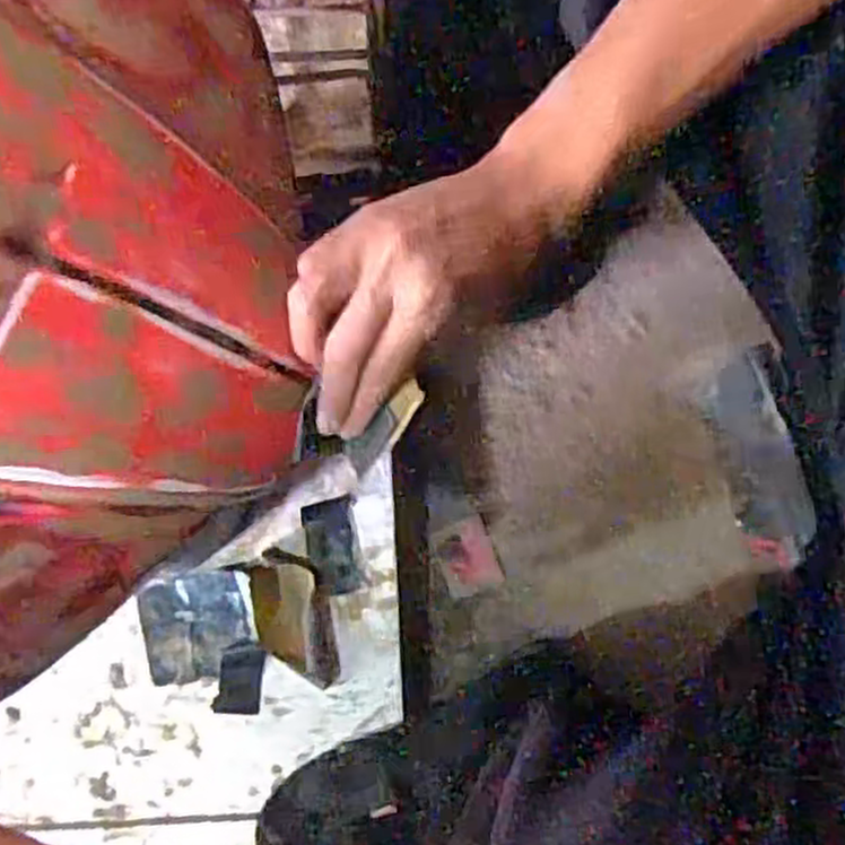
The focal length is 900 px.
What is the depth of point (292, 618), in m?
0.692
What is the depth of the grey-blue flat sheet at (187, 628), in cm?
70.3
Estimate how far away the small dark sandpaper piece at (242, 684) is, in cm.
69.4
